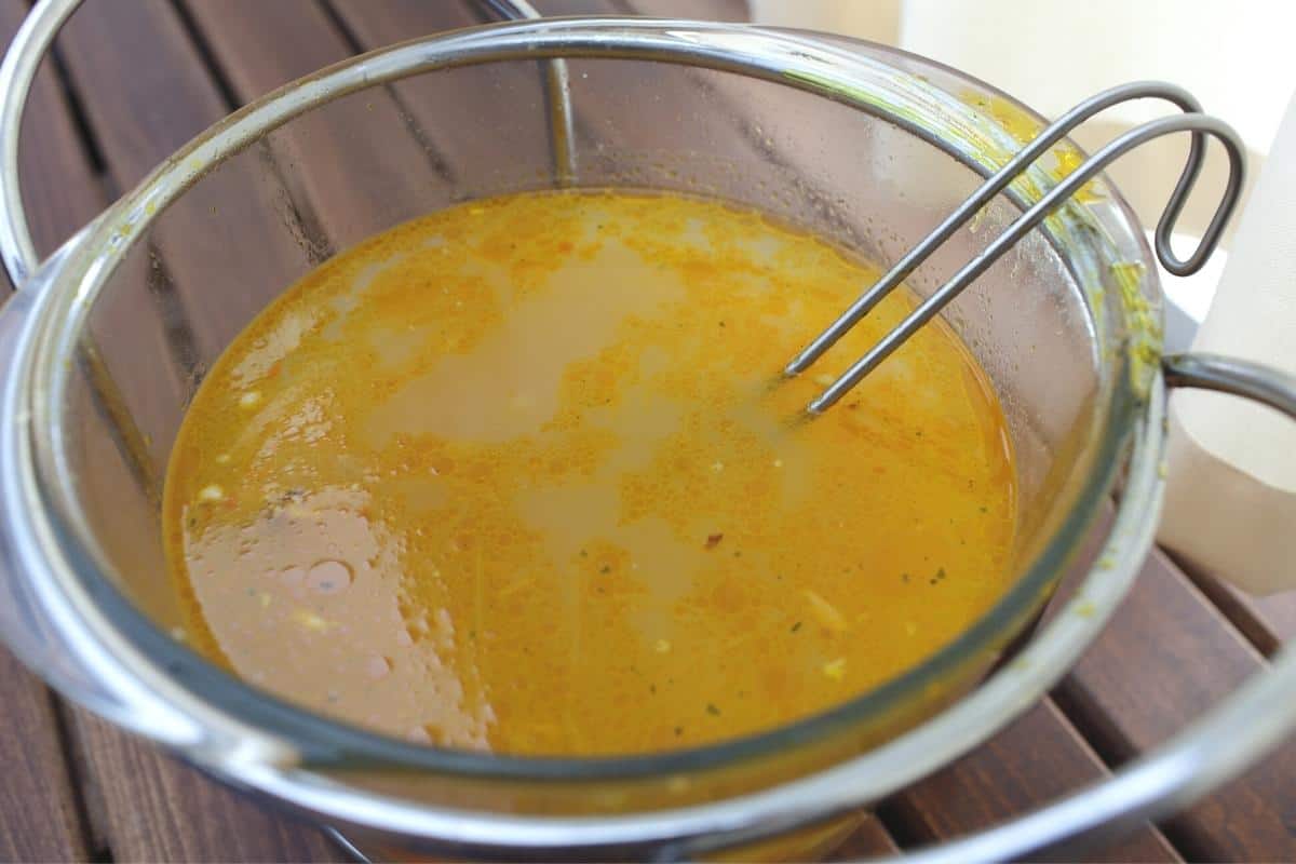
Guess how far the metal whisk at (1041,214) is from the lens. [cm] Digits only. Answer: 36.8
